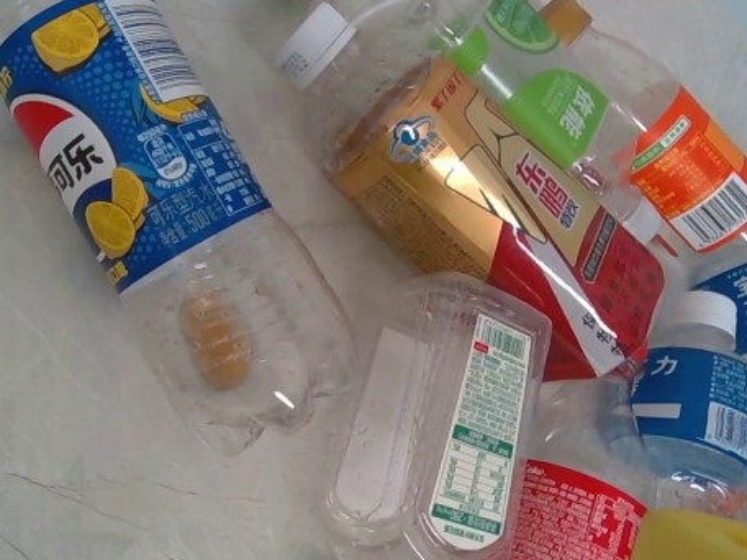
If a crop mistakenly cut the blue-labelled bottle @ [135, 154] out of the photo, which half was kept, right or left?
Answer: right
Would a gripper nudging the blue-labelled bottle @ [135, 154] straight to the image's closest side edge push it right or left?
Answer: left
